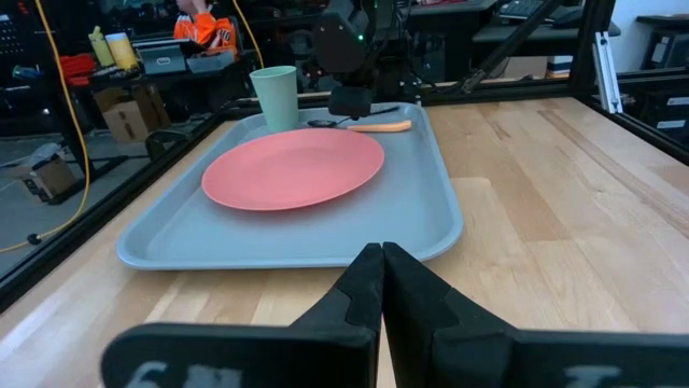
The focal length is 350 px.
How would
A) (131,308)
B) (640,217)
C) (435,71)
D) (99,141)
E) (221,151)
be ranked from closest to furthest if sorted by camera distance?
(131,308) < (640,217) < (221,151) < (435,71) < (99,141)

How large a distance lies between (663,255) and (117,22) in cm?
359.1

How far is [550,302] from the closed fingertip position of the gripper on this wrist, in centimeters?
22.5

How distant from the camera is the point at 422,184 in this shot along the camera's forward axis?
42.9cm

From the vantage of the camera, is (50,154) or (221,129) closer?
(221,129)

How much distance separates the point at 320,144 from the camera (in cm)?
56.1

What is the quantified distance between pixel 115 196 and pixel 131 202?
2.1 cm

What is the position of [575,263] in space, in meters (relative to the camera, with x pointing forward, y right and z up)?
(0.299, 0.197, -0.057)

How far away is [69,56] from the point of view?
205.8 cm

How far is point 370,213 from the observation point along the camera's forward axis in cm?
39.0

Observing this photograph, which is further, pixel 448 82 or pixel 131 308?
pixel 448 82

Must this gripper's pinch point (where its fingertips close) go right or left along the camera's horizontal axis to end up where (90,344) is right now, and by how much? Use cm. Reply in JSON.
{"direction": "left", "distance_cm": 21.5}

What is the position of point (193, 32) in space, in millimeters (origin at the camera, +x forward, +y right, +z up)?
(1802, -805, 856)

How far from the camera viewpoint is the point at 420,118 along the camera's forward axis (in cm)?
57.5

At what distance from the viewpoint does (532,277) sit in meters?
0.291

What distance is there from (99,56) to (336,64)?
2.311 meters

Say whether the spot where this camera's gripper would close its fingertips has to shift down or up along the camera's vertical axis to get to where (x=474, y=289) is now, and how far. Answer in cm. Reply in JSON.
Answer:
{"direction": "down", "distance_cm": 5.7}

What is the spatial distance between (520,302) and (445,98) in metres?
0.523

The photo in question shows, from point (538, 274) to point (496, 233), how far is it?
0.199 ft

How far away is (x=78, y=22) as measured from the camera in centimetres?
264.7

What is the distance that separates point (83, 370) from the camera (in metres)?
0.255

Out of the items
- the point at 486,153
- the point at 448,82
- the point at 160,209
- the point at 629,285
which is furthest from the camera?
the point at 448,82

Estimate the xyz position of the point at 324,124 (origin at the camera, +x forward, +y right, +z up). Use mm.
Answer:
(649, -43, 135)

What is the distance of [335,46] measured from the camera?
43.3cm

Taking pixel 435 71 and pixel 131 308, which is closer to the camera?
pixel 131 308

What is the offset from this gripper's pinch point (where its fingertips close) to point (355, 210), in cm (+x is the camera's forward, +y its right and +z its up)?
(29.0, -0.1, 0.4)

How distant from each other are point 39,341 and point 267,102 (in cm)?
44.8
